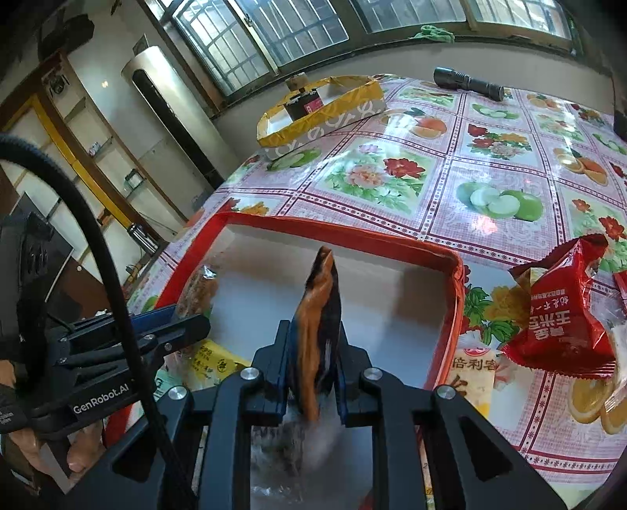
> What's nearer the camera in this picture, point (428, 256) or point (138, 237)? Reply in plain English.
Point (428, 256), by the look of it.
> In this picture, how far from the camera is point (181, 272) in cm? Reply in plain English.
Close to 18.8 centimeters.
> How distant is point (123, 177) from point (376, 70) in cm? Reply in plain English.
roughly 183.9 centimeters
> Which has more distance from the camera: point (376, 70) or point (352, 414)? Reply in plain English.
point (376, 70)
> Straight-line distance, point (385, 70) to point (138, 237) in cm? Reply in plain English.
It comes to 188.3 centimeters.
